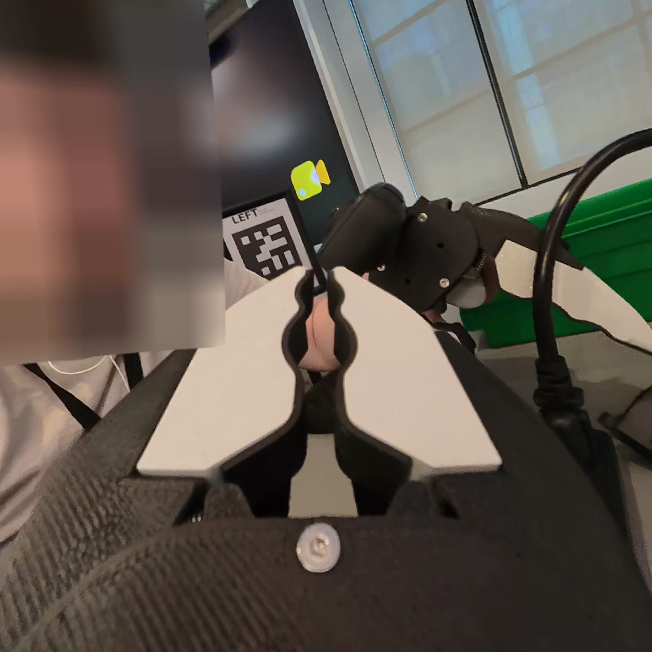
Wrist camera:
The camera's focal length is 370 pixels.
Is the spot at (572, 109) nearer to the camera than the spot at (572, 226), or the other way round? The spot at (572, 226)
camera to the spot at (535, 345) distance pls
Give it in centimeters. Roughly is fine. Approximately 38 centimetres
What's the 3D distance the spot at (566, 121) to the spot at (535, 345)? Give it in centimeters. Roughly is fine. Approximately 263 centimetres
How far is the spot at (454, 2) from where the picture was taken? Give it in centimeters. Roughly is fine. Approximately 223 centimetres
